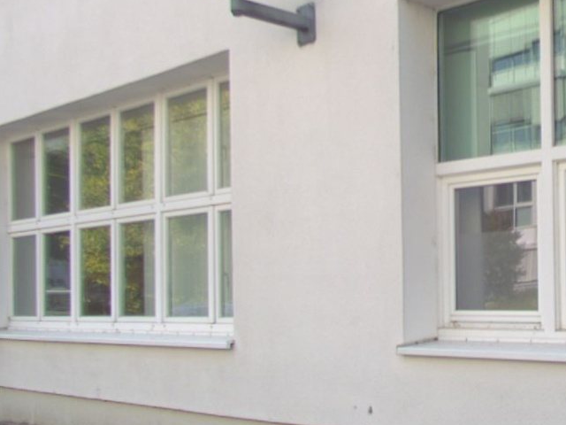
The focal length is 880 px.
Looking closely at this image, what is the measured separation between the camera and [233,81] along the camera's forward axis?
7.74m

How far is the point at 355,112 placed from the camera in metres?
5.70

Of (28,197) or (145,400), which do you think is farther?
(28,197)

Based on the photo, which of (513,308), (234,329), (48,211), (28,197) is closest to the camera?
(513,308)

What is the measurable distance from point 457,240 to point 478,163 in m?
0.51

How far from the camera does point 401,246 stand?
5.30 meters

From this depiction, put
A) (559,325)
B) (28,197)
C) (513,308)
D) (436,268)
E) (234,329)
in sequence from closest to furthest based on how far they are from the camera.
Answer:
(559,325) < (513,308) < (436,268) < (234,329) < (28,197)

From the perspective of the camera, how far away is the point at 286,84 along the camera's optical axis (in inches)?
248

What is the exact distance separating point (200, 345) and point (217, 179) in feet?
4.51

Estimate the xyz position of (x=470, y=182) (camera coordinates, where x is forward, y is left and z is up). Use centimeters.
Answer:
(542, -116, 19)

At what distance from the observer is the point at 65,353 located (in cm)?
869

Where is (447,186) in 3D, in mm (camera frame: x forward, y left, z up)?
(5565, -1044, 166)

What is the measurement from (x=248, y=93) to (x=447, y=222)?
6.21ft

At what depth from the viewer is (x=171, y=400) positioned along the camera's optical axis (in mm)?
7294

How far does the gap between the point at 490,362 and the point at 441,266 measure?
0.88 metres

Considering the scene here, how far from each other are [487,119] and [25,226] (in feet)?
21.1

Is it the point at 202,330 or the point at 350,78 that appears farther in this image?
the point at 202,330

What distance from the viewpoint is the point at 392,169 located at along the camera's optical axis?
17.7ft

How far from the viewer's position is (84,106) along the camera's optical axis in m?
9.05

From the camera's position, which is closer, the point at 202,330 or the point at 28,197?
the point at 202,330

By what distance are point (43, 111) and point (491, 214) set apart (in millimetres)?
5051

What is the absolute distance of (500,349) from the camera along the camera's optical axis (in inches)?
195

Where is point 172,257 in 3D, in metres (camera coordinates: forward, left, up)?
(8.05, 0.92, -0.38)
